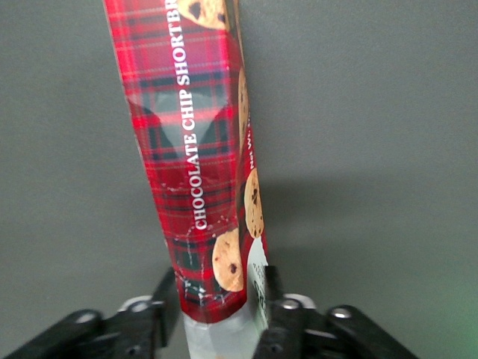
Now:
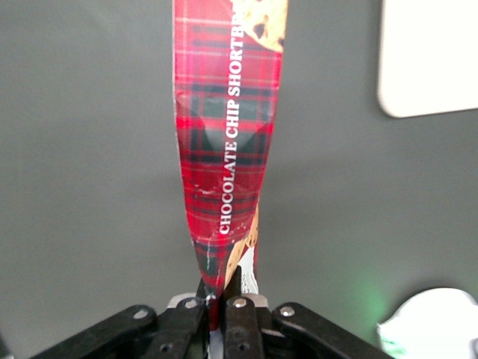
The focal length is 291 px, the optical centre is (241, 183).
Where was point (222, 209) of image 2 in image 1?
moved
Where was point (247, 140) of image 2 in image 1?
moved
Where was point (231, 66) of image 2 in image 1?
moved
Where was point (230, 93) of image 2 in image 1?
moved
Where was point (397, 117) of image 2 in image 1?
out of view
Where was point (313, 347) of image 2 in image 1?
on the gripper
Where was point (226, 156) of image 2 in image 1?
moved
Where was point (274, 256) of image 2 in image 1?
[326, 267]
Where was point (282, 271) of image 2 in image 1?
[340, 296]
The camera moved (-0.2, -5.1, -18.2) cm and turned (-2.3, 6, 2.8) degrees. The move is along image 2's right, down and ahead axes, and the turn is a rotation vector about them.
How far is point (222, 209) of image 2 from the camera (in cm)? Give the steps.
Same point in image 1: it moved, so can't triangulate
Depth ≈ 10.7 cm
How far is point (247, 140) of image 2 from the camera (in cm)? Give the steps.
Same point in image 1: it moved, so can't triangulate
Depth ≈ 9.8 cm
